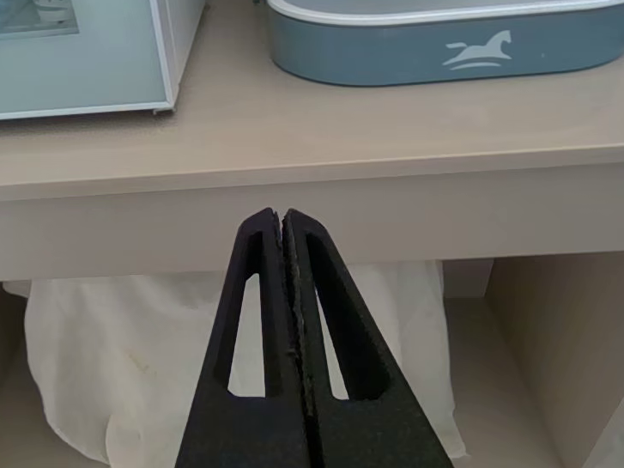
### Estimate how far from the lens the surface at [414, 276] is. [centimeters] Return JSON.
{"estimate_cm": 65.2}

### Estimate how far from the lens the surface at [457, 359] is. [centimeters] Return JSON.
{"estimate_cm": 88.3}

### Estimate how far from the lens the surface at [517, 240] is. [centimeters] Return JSON.
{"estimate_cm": 47.4}

